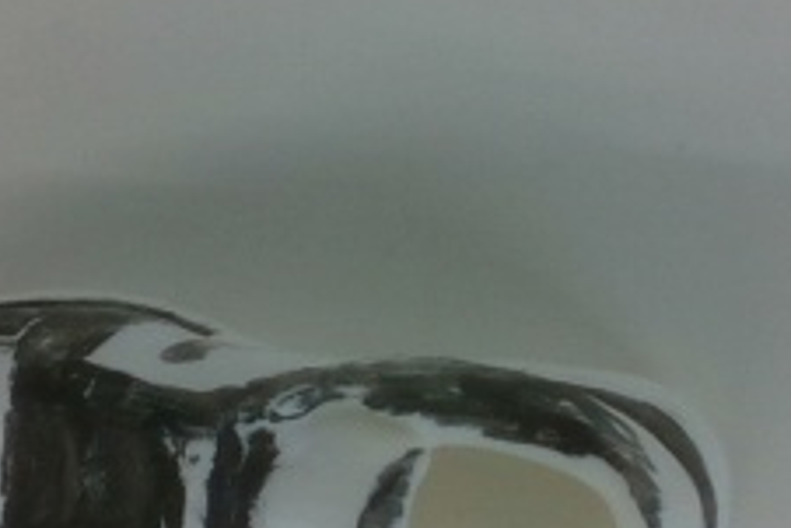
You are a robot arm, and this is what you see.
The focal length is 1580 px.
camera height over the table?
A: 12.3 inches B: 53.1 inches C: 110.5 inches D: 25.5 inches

A

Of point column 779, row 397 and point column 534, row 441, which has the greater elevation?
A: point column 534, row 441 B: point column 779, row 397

A

